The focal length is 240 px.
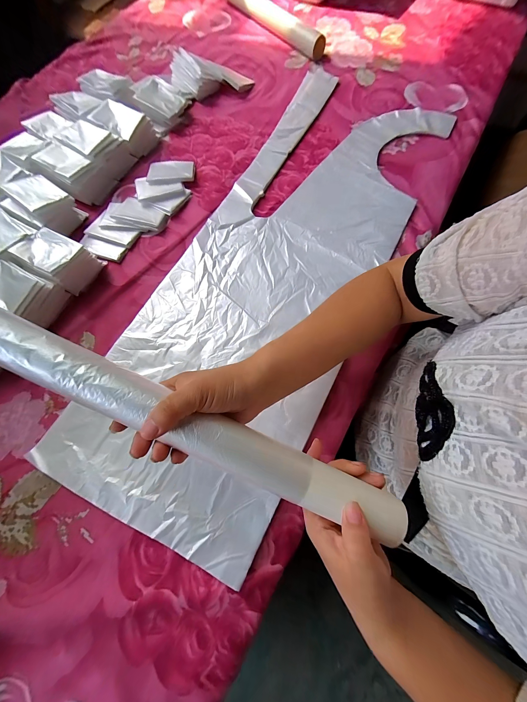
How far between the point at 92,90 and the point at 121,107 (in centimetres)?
8.3

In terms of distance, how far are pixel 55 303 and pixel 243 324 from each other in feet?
0.914

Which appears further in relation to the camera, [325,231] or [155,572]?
[325,231]

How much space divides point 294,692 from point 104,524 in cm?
87.8

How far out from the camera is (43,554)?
283 mm

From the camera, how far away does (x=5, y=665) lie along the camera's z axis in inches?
9.82

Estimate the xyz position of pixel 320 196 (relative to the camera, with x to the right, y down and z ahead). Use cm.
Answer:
(10.2, -27.6, 43.4)

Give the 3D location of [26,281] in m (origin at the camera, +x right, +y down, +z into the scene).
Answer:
(-0.330, -0.096, 0.339)

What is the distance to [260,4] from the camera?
551mm

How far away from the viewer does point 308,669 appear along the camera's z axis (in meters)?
0.685

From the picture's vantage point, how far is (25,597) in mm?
267

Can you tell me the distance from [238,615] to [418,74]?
99.8 centimetres

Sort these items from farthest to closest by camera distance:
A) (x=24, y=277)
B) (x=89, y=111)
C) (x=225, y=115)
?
(x=225, y=115) > (x=89, y=111) > (x=24, y=277)

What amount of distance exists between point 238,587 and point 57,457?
265mm

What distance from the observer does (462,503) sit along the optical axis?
0.621 feet

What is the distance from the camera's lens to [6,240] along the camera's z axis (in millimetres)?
353

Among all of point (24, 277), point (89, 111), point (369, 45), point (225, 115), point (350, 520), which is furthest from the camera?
point (369, 45)

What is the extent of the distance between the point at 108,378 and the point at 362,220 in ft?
1.445

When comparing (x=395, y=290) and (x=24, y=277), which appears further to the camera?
(x=24, y=277)

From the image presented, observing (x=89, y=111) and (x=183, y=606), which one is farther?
(x=89, y=111)

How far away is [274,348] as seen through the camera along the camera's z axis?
0.762ft

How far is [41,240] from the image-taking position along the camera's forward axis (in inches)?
14.23

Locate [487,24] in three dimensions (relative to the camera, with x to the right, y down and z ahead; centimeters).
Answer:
(53.5, -77.8, 58.0)
